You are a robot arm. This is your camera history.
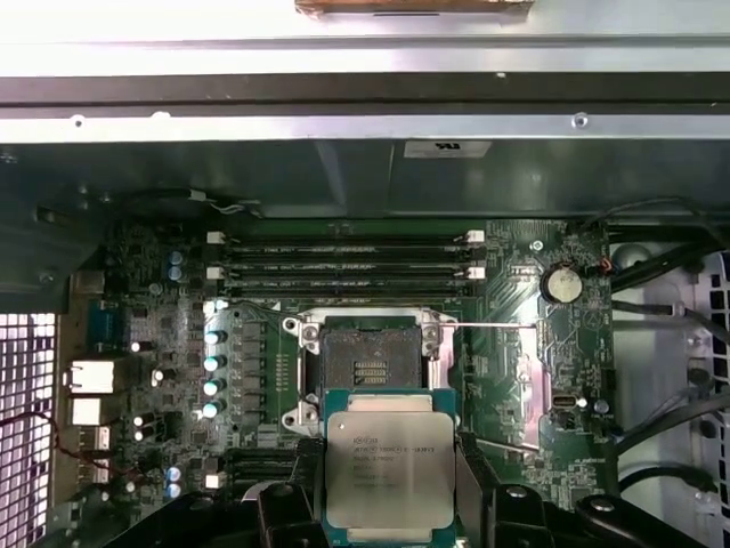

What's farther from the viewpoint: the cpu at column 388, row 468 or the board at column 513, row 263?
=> The board.
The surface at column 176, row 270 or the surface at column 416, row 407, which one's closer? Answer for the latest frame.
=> The surface at column 416, row 407.
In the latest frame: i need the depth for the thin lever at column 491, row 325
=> 26.6 cm.
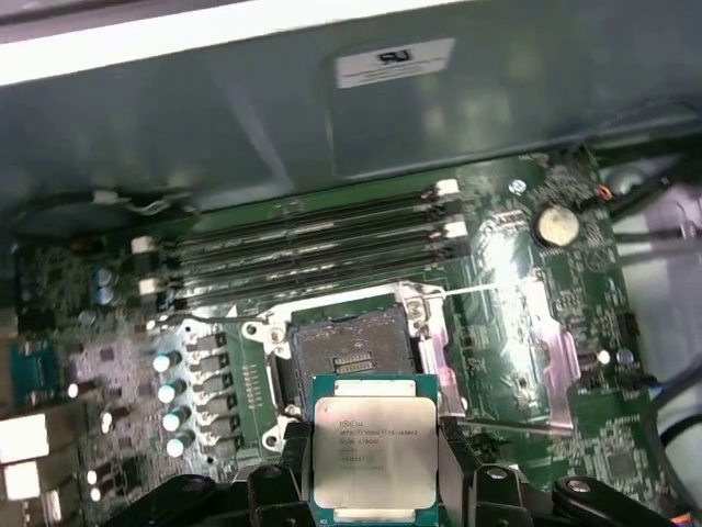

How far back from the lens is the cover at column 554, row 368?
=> 21.5 cm.
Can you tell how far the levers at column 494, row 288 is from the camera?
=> 22.0 cm.
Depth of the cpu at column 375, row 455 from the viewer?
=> 15.0 cm.
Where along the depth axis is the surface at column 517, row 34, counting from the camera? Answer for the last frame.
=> 11.1 cm.
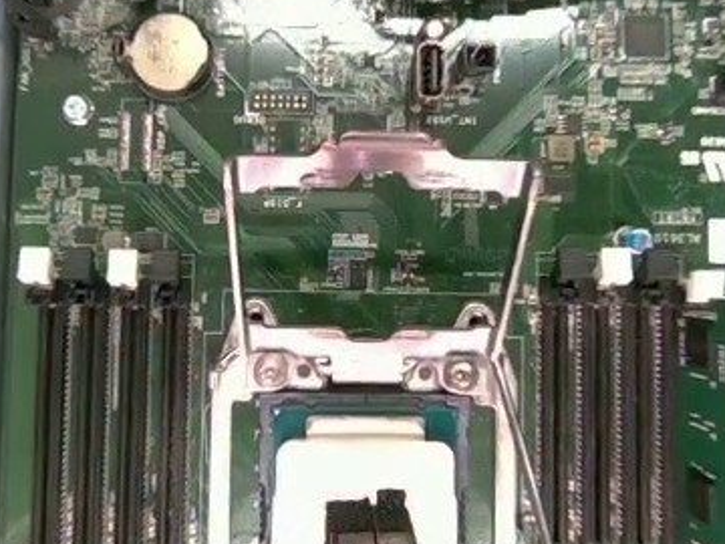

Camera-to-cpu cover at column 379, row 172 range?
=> 19.5 cm.
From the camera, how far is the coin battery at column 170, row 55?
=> 19.4 cm.
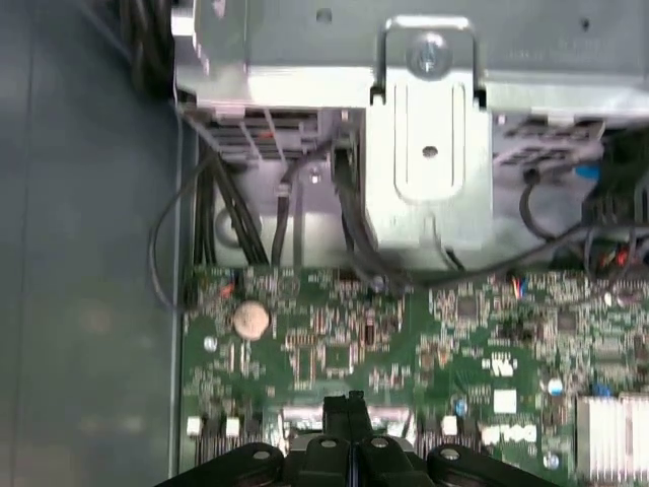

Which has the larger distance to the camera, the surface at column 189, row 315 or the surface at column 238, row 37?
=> The surface at column 189, row 315.
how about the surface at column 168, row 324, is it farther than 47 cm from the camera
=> No.
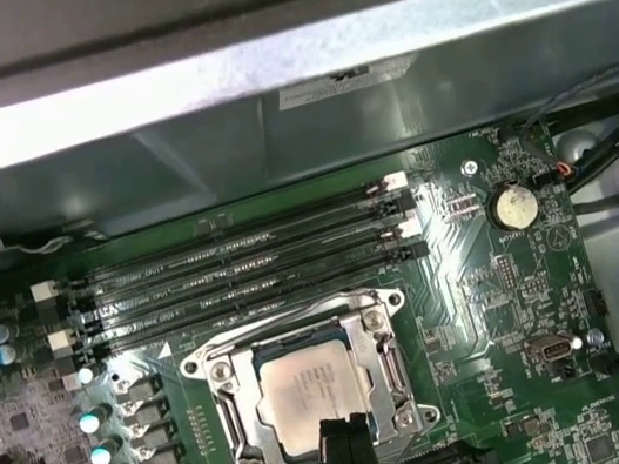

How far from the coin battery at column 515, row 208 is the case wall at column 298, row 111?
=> 13.7 cm.
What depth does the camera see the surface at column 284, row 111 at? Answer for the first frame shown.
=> 12.3 cm.
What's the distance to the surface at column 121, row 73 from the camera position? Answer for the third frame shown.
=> 19.9 cm.
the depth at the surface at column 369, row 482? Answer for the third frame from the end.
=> 18.9 cm.
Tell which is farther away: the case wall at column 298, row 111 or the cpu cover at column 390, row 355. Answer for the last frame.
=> The cpu cover.
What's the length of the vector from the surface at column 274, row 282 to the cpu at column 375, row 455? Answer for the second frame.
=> 10.0 cm.
